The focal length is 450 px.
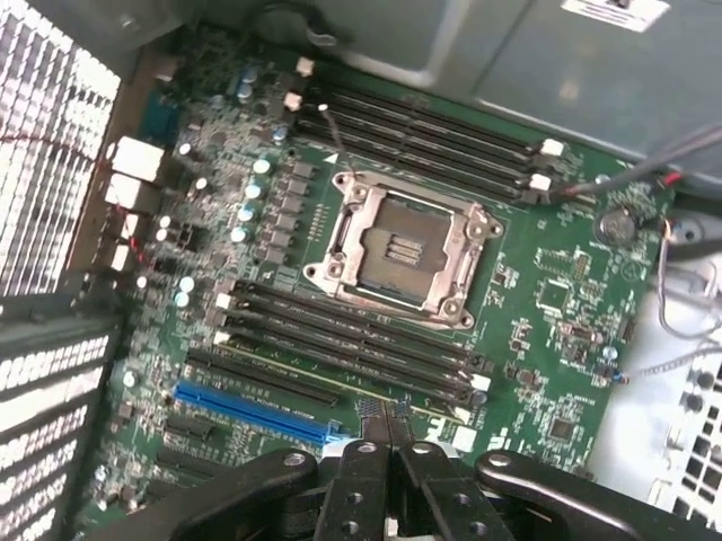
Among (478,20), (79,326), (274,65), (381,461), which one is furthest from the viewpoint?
(274,65)

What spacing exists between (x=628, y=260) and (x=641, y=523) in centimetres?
22.1

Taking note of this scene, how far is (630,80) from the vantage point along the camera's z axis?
0.627 feet

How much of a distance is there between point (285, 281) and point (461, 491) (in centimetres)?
19.1

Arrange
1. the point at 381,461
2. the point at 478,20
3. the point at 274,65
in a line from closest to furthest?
1. the point at 381,461
2. the point at 478,20
3. the point at 274,65

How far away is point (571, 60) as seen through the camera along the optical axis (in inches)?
7.46

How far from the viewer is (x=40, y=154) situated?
0.186m

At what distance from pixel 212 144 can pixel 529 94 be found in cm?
17.8

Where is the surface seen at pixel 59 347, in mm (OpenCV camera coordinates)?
(-140, 33, 205)

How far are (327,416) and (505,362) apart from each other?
0.110 m

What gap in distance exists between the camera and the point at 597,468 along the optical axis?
0.915 feet

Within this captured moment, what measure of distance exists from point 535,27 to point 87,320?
25.2 cm

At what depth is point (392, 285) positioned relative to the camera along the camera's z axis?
257 mm

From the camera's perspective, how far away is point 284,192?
25.8 cm

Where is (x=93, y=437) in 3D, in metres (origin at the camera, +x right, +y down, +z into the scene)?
(-0.158, 0.096, 0.261)

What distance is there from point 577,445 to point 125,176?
296mm

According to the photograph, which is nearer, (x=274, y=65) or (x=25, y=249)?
(x=25, y=249)

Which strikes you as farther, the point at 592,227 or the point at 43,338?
the point at 592,227

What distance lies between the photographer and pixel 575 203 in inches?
10.24

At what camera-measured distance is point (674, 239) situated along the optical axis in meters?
0.273

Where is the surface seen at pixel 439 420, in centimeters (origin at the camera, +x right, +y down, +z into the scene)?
(4.7, 8.5, 26.1)

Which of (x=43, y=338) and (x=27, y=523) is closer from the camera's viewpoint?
(x=43, y=338)

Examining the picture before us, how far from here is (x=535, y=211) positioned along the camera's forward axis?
0.260 meters
